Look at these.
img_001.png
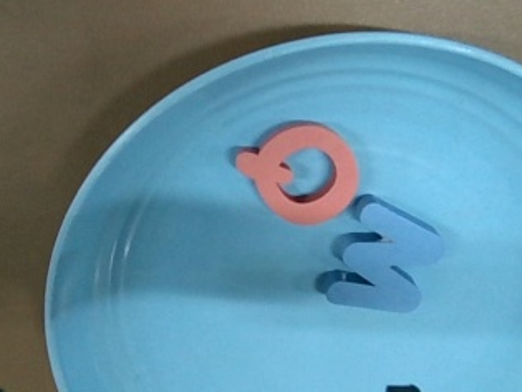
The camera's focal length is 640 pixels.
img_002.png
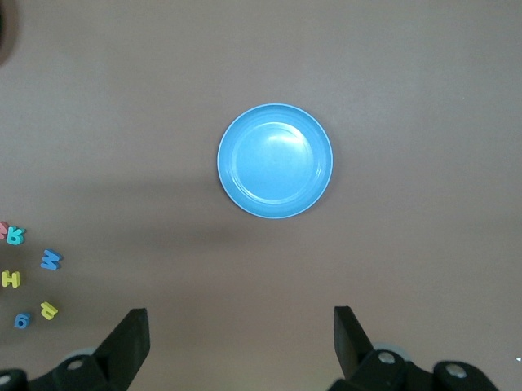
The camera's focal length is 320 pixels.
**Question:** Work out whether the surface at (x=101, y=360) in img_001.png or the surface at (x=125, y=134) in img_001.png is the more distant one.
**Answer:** surface at (x=101, y=360) in img_001.png

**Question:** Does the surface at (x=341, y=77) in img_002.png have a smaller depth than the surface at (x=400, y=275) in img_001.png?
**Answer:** No

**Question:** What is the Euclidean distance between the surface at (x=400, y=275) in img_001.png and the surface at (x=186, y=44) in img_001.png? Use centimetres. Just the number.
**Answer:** 10.2

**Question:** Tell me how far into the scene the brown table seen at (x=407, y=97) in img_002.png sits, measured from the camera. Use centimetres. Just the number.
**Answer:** 53.4

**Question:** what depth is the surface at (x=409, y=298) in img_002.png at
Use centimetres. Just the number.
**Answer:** 59.5

